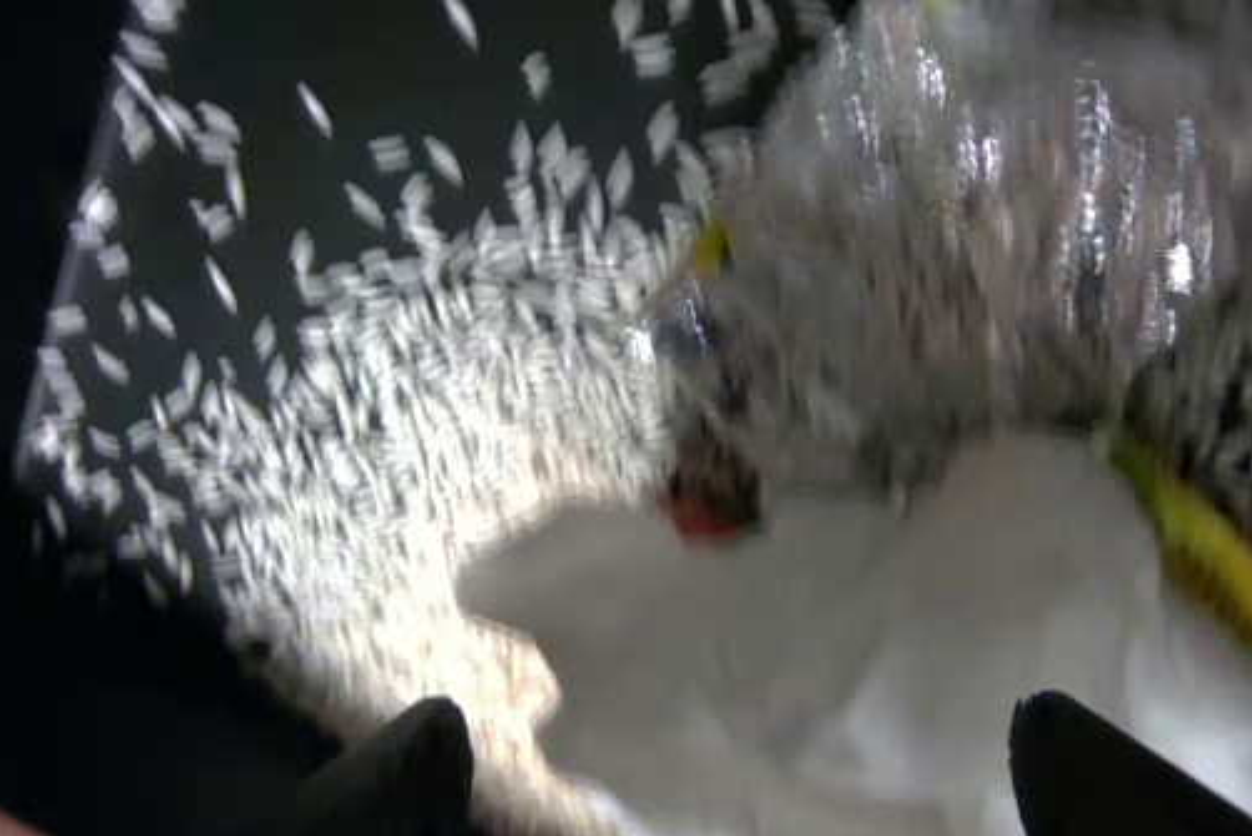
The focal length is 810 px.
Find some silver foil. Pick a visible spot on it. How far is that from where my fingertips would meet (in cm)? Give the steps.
Where the fingertips would meet: at (733, 737), depth: about 9.5 cm
Silver foil: at (1026, 178), depth: about 12.6 cm
Forward = object depth - fingertip depth = 12.6 - 9.5 = 3.1 cm
Right of the fingertips: about 4.5 cm
Down from the fingertips: about -7.6 cm
Straight-line distance = sqrt(forward^2 + right^2 + down^2) = sqrt(3.1^2 + 4.5^2 + (-7.6)^2) = 9.4 cm
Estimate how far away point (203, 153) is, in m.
0.144
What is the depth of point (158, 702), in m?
0.164
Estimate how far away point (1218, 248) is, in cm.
12.5
